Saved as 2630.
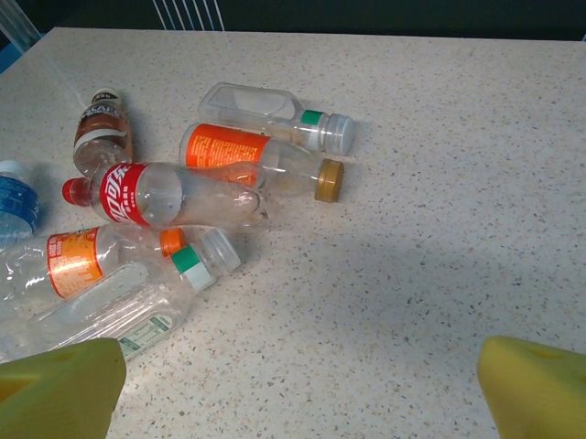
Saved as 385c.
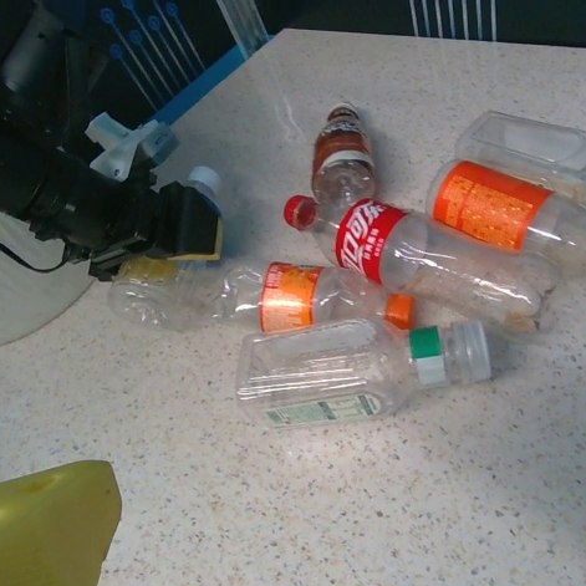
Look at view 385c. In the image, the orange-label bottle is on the right.
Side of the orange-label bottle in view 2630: left.
